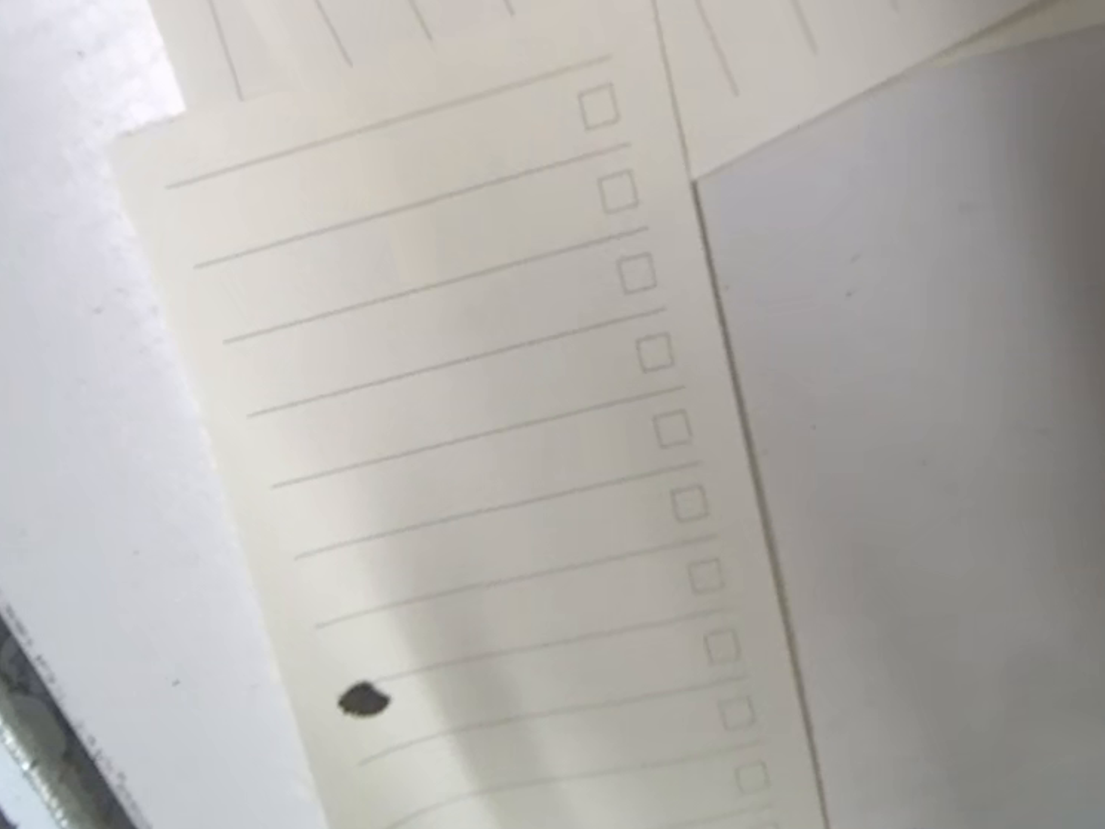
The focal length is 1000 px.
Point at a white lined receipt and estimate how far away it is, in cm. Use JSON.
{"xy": [419, 238], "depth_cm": 12.8}
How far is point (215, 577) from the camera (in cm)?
14.2
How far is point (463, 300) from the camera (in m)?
0.130
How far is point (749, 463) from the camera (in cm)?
13.4
